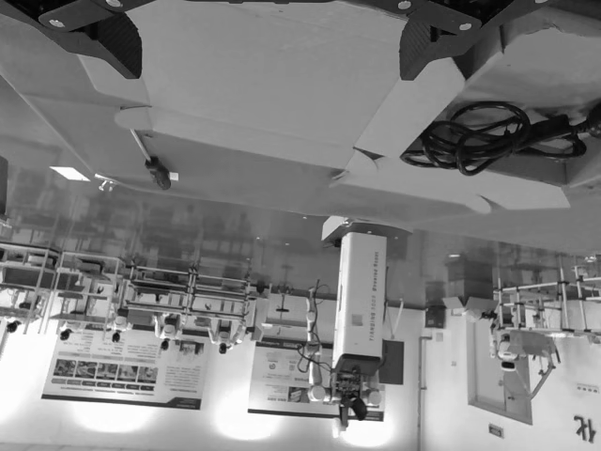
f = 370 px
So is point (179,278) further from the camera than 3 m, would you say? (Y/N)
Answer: Y.
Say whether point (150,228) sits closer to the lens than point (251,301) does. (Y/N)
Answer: Y.
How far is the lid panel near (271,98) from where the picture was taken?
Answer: 0.36 m.
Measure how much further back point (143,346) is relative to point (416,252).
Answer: 2.18 m.
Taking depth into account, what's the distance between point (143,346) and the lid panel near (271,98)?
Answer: 6.86 m.
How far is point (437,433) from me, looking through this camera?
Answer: 6.66 m.
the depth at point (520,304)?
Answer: 4.83 m.
